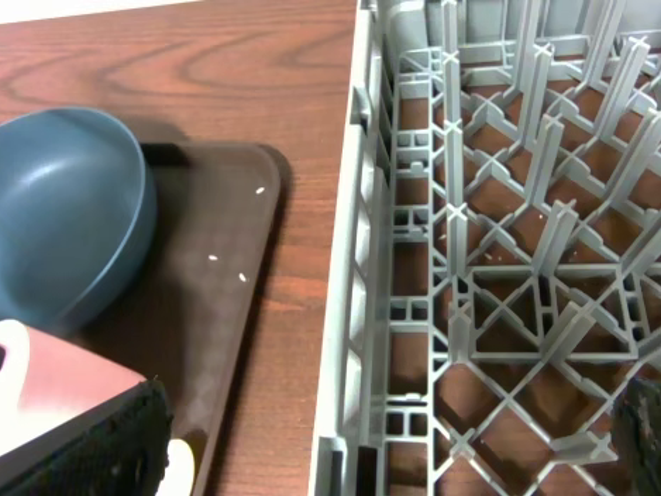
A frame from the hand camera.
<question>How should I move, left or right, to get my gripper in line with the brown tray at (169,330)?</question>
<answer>left</answer>
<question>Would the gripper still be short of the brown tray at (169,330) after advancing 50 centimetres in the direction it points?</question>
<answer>no</answer>
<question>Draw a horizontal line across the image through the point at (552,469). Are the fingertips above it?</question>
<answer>yes</answer>
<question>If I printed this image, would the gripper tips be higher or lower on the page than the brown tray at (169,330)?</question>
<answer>lower</answer>
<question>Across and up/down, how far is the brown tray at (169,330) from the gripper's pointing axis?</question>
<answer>left by 15.4 centimetres; down by 11.3 centimetres</answer>
